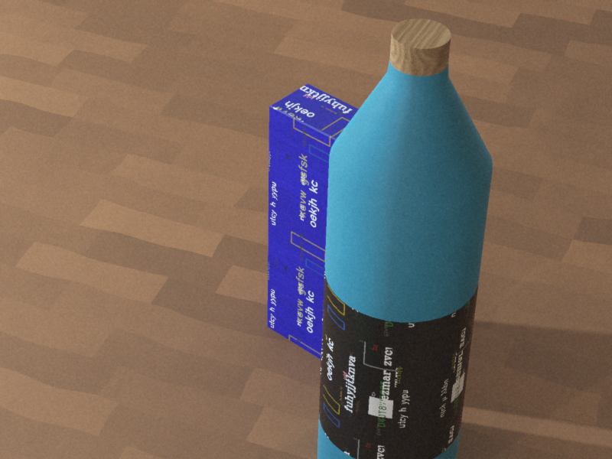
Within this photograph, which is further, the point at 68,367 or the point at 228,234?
the point at 228,234

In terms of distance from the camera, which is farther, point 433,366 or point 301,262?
point 301,262

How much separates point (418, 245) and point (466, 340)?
0.310ft

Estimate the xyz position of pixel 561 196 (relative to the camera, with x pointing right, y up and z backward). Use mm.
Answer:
(202, 26, -1158)

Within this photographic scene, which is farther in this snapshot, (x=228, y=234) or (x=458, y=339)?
(x=228, y=234)

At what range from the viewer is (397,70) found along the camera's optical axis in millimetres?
744

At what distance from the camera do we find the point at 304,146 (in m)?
0.91

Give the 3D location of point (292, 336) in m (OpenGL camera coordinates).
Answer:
(-0.009, -0.074, -1.014)

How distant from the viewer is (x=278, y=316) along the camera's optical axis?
3.327 ft

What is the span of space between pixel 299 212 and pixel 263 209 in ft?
0.64

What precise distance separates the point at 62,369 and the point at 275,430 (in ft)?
0.51

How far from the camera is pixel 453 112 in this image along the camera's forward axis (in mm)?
755

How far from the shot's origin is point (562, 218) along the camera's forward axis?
113.6 cm

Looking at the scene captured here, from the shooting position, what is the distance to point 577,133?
122.8 centimetres

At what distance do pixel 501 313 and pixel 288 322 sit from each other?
15.6cm

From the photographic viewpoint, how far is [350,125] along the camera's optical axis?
0.78 meters

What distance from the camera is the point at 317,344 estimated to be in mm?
998
